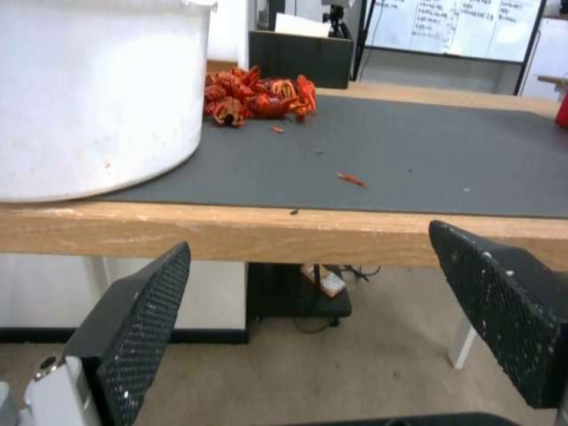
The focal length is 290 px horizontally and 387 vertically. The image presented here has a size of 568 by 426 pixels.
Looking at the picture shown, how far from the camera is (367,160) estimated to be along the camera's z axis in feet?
0.915

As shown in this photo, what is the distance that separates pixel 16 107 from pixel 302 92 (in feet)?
1.083

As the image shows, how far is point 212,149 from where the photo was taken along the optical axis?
270mm

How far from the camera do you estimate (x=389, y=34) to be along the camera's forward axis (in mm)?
2475

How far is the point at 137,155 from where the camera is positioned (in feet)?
0.618

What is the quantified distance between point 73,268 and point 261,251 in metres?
1.092

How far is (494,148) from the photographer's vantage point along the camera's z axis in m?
0.355

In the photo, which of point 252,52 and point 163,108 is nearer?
point 163,108

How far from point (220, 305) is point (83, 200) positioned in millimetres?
920

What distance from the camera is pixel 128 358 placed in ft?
0.243

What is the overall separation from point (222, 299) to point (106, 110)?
3.077 feet

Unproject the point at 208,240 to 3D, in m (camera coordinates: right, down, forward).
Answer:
(-0.047, 0.011, 0.182)

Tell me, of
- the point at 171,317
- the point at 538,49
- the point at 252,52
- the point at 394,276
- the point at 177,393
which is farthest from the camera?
the point at 538,49

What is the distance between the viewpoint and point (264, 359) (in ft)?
3.497

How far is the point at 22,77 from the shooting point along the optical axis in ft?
0.452

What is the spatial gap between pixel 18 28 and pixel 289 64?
543 mm

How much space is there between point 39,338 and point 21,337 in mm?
63

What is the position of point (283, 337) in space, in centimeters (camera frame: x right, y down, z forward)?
(0.5, 35.7, 114.6)

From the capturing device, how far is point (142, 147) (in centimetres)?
18.9

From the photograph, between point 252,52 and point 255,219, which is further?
point 252,52

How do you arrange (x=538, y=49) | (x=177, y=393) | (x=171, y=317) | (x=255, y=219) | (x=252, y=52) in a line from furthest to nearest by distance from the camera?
(x=538, y=49), (x=177, y=393), (x=252, y=52), (x=255, y=219), (x=171, y=317)

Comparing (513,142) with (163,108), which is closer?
(163,108)

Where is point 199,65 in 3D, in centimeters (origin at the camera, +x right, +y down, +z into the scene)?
(-6.4, -8.7, 21.8)
